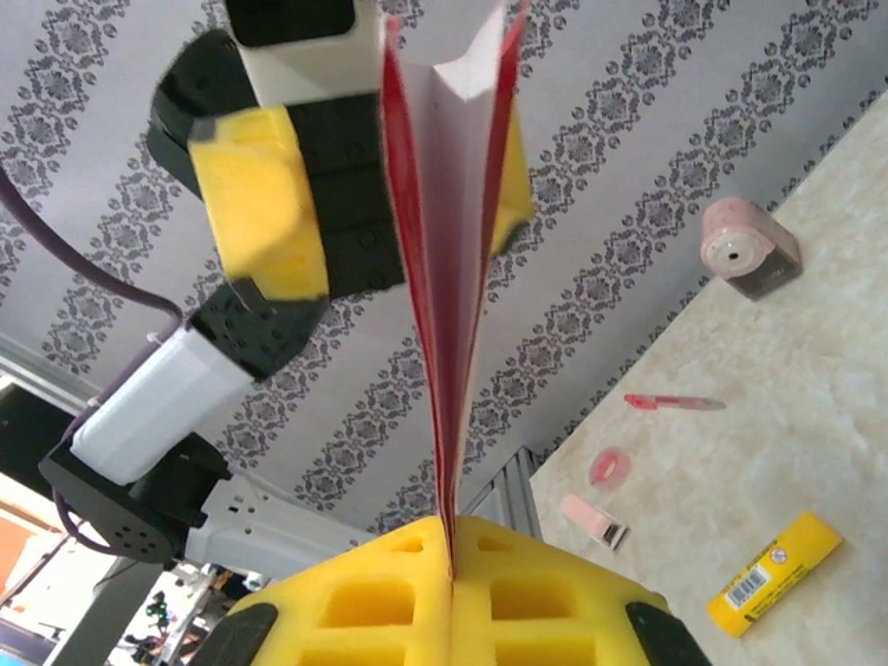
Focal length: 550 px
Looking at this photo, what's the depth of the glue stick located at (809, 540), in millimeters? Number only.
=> 339
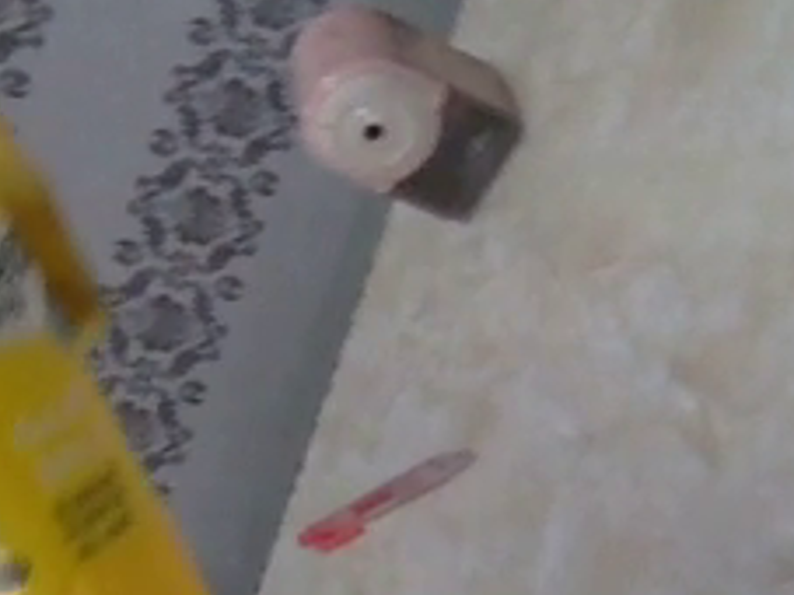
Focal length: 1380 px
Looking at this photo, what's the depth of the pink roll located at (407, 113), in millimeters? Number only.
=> 565
